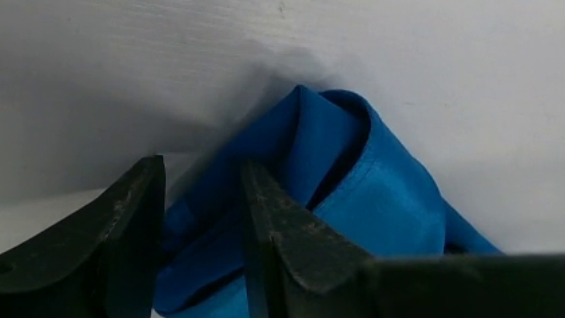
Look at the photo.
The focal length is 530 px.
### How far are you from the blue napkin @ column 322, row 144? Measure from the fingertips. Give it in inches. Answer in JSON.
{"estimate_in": 1.4}

